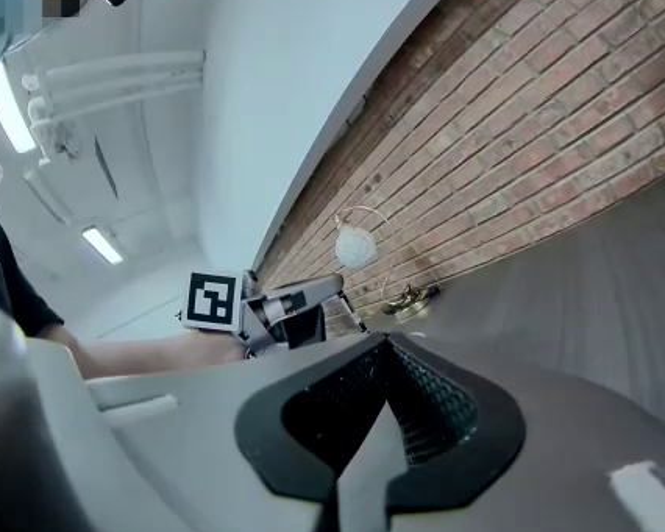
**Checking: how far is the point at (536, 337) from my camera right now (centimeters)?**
25.7 centimeters.

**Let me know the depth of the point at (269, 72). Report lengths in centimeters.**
78.1 centimeters.

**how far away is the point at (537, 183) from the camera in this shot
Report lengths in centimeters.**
40.1 centimeters.

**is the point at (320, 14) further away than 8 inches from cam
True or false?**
True.

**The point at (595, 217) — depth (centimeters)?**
31.4 centimeters.

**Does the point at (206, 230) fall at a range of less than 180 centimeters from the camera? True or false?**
False.

